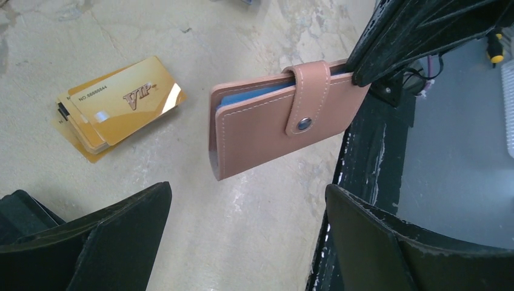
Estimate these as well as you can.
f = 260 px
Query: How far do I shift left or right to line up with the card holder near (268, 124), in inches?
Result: The lateral shift required before the jaws line up with the card holder near (268, 124) is 0.5 inches right.
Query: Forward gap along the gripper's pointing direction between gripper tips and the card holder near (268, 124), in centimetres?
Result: Projected onto the approach axis, the distance from the fingertips to the card holder near (268, 124) comes to 2.5 centimetres.
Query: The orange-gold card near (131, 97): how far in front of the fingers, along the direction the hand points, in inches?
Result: The forward distance from the fingertips along the gripper's axis to the orange-gold card near (131, 97) is 4.5 inches.
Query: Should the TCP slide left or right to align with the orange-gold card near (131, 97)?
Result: The side of the gripper that the orange-gold card near (131, 97) is on is the left.
